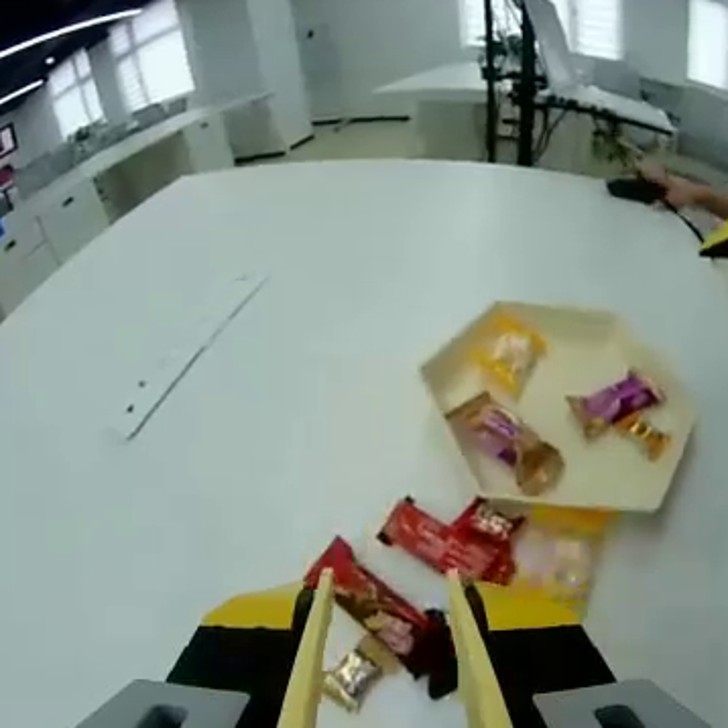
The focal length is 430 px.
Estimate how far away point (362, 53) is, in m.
3.33
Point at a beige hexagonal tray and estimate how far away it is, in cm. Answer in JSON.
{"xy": [592, 348], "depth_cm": 35.5}
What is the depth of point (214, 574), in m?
0.26
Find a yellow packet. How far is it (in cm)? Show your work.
Pixel: (511, 348)
Edge pixels: (485, 340), (531, 367)
Apparent size = √((531 − 485)² + (367 − 340)²) = 53 px
True size ≈ 4.5 cm
Distance from the camera = focal length × true size ÷ apparent size = 430 × 4.5 ÷ 53 = 36.5 cm
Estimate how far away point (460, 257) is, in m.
0.49
